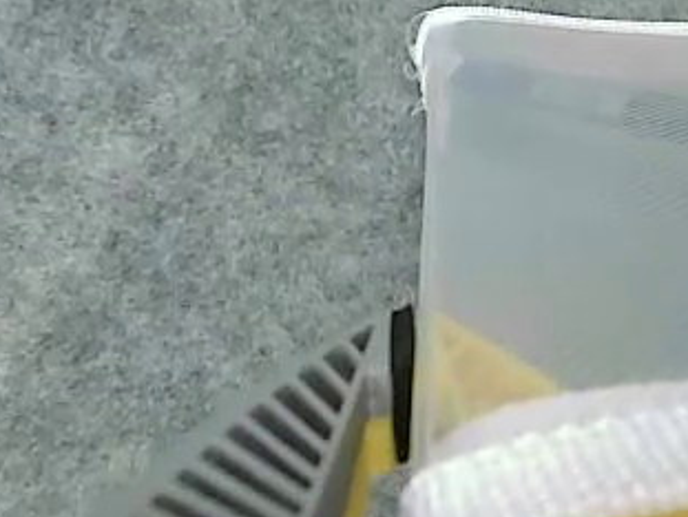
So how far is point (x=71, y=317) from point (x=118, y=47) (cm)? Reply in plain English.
The segment joining point (x=71, y=317) and point (x=118, y=47) has a length of 6.9 cm.
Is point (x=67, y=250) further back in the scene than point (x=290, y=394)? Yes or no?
yes
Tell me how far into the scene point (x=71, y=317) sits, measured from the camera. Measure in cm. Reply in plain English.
The distance between the lens and point (x=71, y=317) is 26.1 cm.
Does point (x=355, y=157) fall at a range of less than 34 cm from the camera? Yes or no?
yes
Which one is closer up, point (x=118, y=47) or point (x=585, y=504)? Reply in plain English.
Measured from the camera, the closer of point (x=118, y=47) and point (x=585, y=504) is point (x=585, y=504).
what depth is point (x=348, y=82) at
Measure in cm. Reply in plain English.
The camera sees point (x=348, y=82) at a depth of 26.6 cm.
